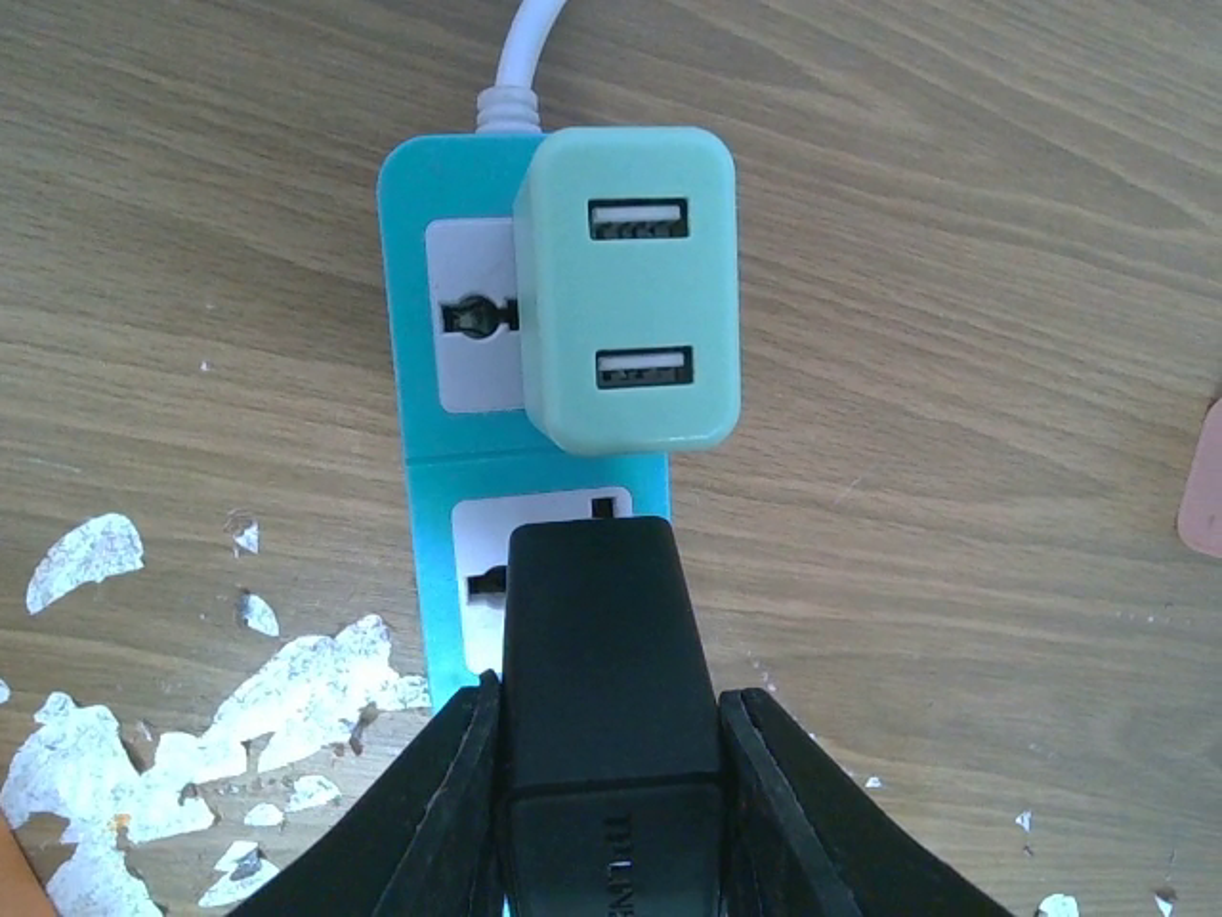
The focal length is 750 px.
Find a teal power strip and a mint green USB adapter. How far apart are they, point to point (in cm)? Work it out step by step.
Teal power strip: pixel (472, 447), depth ≈ 13.5 cm
Mint green USB adapter: pixel (625, 228), depth ≈ 9.1 cm
Offset across the image ≈ 3.7 cm
Depth offset = 13.5 - 9.1 = 4.4 cm
Straight-line distance = √(offset across the image² + depth offset²) = √(3.7² + 4.4²) = 5.7 cm
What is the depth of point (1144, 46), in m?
0.179
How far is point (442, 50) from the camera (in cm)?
15.2
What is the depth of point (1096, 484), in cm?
19.5
